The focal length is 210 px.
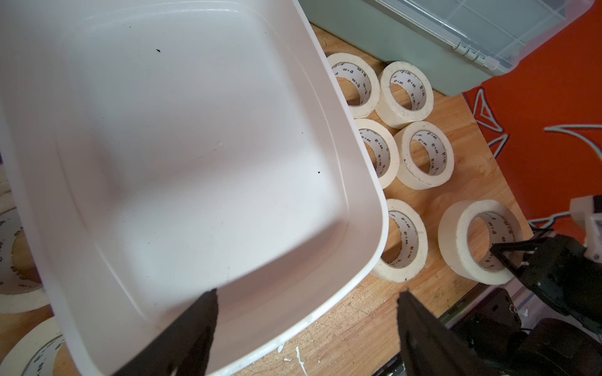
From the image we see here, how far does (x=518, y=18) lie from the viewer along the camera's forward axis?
0.306 meters

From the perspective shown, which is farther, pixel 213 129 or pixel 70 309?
pixel 213 129

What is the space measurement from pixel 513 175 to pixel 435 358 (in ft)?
2.173

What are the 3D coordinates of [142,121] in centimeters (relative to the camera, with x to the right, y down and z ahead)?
(-22.1, -7.9, 28.9)

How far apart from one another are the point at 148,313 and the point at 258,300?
0.403 feet

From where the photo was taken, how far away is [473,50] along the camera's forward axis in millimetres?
339

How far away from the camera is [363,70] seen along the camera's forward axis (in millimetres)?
372

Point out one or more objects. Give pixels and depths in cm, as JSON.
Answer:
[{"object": "storage box", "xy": [196, 146], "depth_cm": 30.1}]

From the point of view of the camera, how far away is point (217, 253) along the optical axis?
0.917 ft

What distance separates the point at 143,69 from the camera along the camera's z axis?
0.992ft

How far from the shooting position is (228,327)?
24.9 centimetres

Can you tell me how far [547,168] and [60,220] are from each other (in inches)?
32.04

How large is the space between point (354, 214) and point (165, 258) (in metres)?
0.259

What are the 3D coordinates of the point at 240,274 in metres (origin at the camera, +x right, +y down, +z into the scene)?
(-0.085, 0.116, 0.282)

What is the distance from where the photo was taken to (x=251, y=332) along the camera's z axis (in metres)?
0.226

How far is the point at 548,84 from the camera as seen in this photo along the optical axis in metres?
0.434

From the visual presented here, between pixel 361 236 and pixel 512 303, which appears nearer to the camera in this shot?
pixel 361 236

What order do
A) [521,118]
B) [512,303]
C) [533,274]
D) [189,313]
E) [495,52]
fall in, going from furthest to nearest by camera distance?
[521,118], [512,303], [495,52], [533,274], [189,313]
